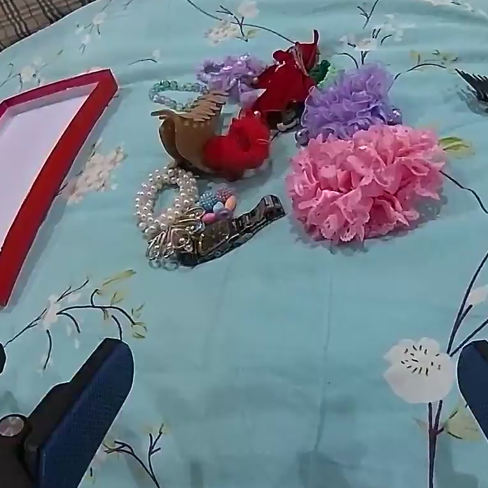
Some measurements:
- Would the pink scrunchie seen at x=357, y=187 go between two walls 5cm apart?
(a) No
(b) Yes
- a
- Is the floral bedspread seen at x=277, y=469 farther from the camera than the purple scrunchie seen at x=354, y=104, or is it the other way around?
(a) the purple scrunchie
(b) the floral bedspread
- a
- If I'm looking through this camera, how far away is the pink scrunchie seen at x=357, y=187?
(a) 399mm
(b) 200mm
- b
